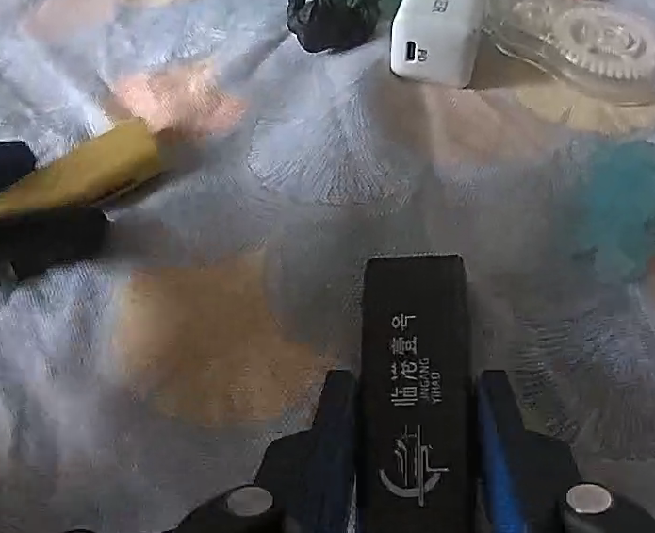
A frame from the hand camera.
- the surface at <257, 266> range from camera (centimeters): 14.8
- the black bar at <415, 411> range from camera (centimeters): 11.2
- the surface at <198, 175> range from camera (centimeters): 16.8
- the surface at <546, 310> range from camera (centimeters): 13.4
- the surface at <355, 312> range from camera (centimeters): 13.9
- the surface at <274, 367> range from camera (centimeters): 13.3
